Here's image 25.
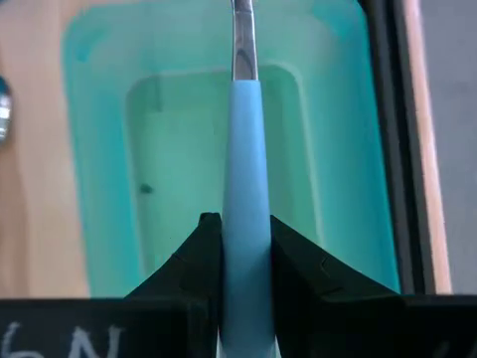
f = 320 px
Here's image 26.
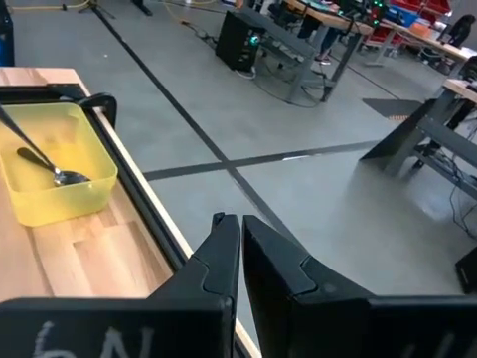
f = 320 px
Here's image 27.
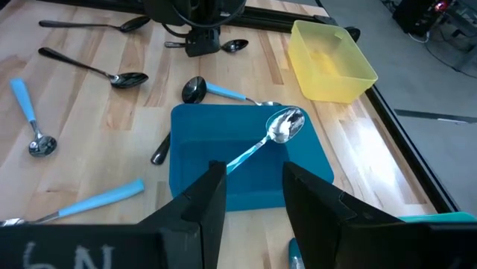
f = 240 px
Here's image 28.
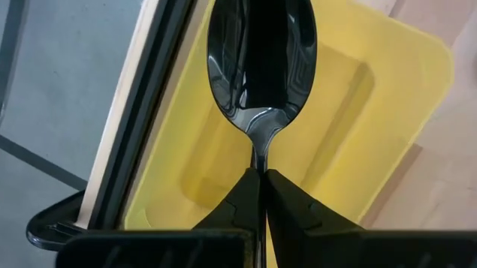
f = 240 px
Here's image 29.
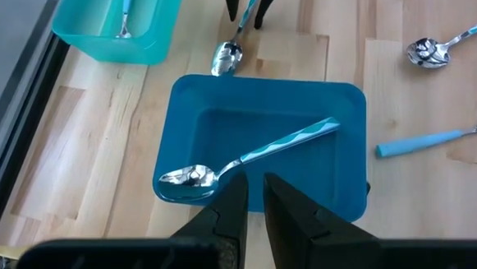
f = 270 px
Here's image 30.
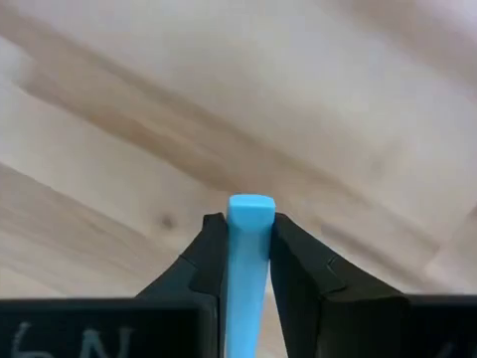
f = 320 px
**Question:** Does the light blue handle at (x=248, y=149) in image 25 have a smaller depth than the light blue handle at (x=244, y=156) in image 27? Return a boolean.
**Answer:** True

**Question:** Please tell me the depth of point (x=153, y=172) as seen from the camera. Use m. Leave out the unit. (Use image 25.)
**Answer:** 0.196

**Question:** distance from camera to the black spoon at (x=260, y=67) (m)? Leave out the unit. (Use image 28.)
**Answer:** 0.098

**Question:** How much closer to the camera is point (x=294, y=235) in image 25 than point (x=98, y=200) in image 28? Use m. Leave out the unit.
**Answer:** 0.126

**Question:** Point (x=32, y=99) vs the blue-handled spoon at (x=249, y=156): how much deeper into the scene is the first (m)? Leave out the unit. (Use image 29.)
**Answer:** 0.068

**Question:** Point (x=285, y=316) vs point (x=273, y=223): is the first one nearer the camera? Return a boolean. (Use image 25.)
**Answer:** True

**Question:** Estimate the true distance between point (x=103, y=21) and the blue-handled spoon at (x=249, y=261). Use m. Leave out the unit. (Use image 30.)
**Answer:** 0.105

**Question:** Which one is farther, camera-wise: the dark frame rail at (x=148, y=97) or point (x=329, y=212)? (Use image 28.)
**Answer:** dark frame rail at (x=148, y=97)

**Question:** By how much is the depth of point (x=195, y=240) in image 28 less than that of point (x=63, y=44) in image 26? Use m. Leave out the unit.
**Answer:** 2.669

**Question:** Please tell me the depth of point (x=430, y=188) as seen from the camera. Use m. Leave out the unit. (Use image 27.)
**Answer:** 0.372

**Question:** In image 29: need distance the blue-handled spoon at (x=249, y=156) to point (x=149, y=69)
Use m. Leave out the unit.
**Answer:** 0.191

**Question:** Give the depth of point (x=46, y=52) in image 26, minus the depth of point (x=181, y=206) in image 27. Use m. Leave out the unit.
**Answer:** 2.431

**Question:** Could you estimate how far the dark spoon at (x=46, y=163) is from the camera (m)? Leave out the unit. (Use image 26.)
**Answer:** 0.455

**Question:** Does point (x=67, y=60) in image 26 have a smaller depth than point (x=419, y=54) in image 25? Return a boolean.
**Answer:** False

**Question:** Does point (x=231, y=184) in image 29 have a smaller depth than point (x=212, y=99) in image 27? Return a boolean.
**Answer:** True

